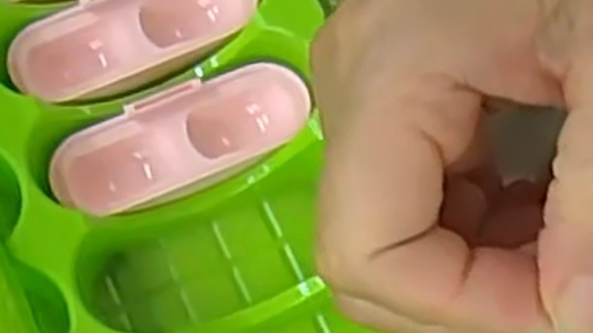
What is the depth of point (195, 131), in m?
0.257
